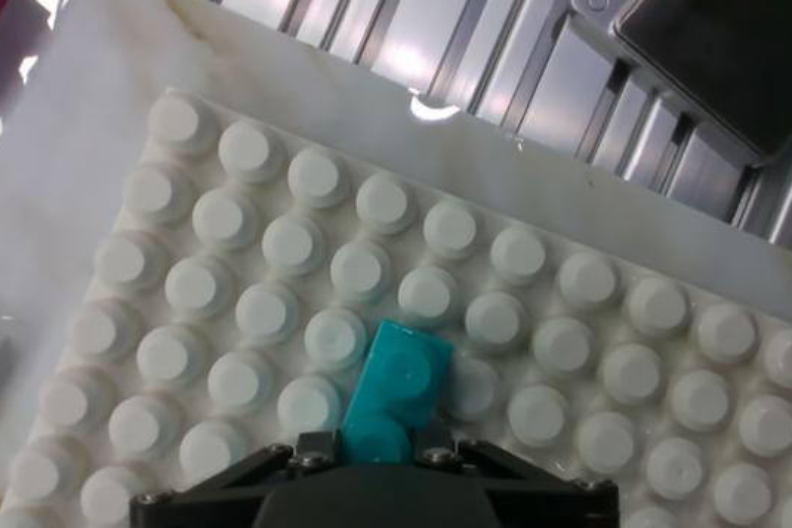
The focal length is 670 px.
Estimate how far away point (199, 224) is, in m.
0.29
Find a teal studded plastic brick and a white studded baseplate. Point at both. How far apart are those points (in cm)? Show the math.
Teal studded plastic brick: at (409, 357), depth ≈ 26.2 cm
White studded baseplate: at (646, 386), depth ≈ 29.2 cm
Difference in the image plane ≈ 10.5 cm
Depth difference = 29.2 − 26.2 = 3.0 cm
Total distance = √(difference in the image plane² + depth difference²) = √(10.5² + 3.0²) = 10.9 cm
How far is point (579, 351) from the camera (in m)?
0.29
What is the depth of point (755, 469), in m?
0.29
